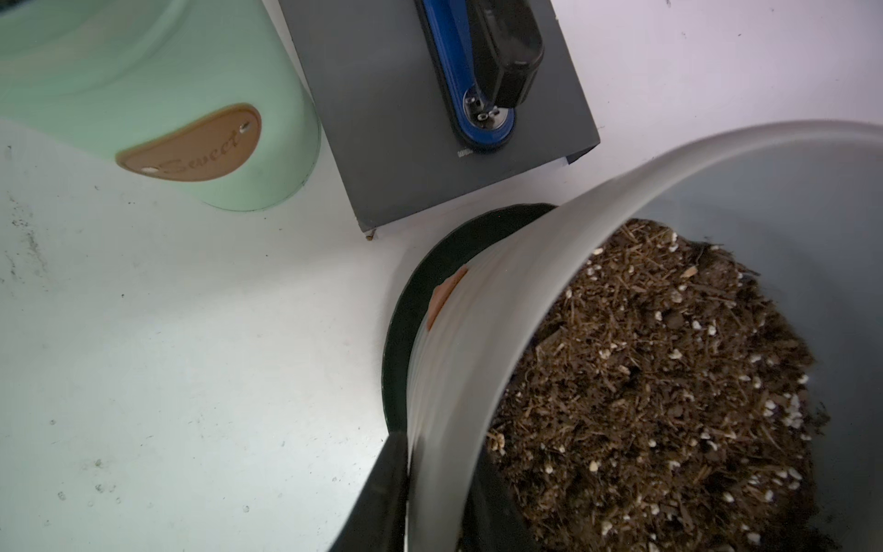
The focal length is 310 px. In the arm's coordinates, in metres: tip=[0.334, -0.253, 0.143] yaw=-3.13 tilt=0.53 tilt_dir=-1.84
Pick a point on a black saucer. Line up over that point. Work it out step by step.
Black saucer: pixel (415, 316)
Spot straight below the gripper: (436, 448)
Offset right in the image ≈ 0.005 m (as if seen from straight overhead; perspective puts the point's pixel left of the landing spot)
Offset up in the image ≈ 0.027 m
Image right, in the arm's axes = (cos(yaw), sin(yaw)) = (cos(-3.13), sin(-3.13)) = (-1.000, -0.012)
Image up, in the arm's axes = (-sin(yaw), cos(yaw)) = (0.012, -1.000)
Move = offset right · image right + offset up · image up = 0.005 · (-1.000, -0.012) + 0.027 · (0.012, -1.000) = (-0.005, -0.027) m
Goal = tip + move = (0.334, -0.253) + (-0.005, -0.027) = (0.329, -0.280) m
Distance to move = √((-0.005)² + (-0.027)²) = 0.027 m
Lined up already (within 0.02 m)? 0.027 ≥ 0.02, so no
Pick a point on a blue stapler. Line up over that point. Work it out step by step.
Blue stapler: pixel (482, 72)
Spot straight below the gripper: (436, 448)
Offset right in the image ≈ 0.032 m
Offset up in the image ≈ 0.147 m
Image right, in the arm's axes = (cos(yaw), sin(yaw)) = (cos(-3.13), sin(-3.13)) = (-1.000, -0.012)
Image up, in the arm's axes = (-sin(yaw), cos(yaw)) = (0.012, -1.000)
Move = offset right · image right + offset up · image up = 0.032 · (-1.000, -0.012) + 0.147 · (0.012, -1.000) = (-0.030, -0.147) m
Goal = tip + move = (0.334, -0.253) + (-0.030, -0.147) = (0.304, -0.400) m
Distance to move = √((-0.030)² + (-0.147)²) = 0.150 m
Lined up already (within 0.02 m)? 0.150 ≥ 0.02, so no
